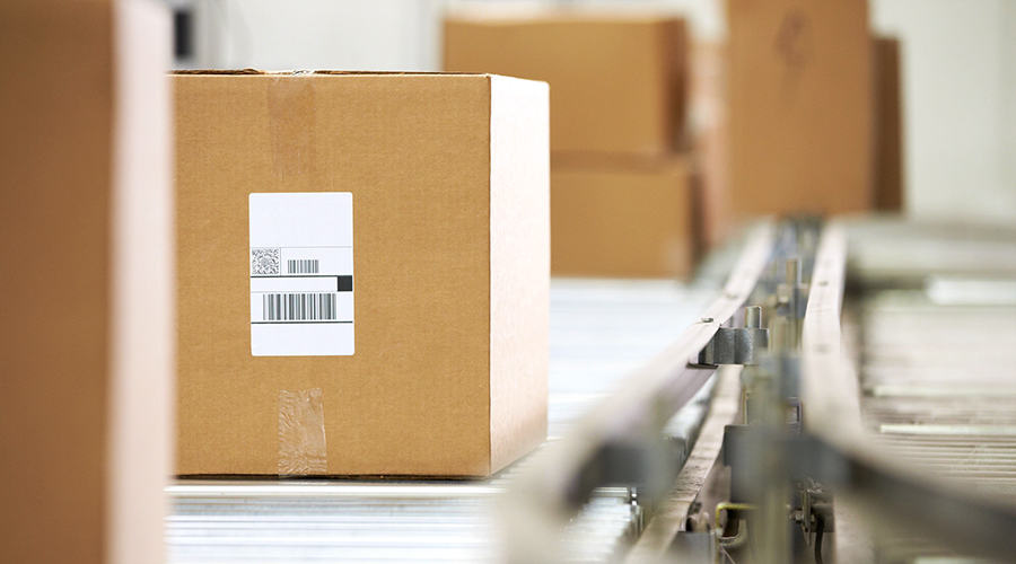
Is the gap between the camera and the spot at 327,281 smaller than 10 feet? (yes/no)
yes
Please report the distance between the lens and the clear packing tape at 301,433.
5 feet
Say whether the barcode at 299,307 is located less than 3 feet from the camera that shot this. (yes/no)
no
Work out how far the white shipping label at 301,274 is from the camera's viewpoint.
5 feet
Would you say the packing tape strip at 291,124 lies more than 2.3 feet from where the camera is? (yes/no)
yes
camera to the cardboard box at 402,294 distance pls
5 feet
